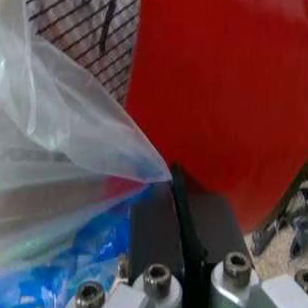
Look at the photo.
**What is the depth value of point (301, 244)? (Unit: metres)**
0.444 metres

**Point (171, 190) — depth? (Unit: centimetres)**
12.7 centimetres

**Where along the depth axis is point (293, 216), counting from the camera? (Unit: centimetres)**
48.1 centimetres

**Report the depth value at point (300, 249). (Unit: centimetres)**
44.4 centimetres

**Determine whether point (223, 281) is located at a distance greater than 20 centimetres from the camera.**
no

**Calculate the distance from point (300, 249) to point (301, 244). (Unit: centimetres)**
0.5 centimetres

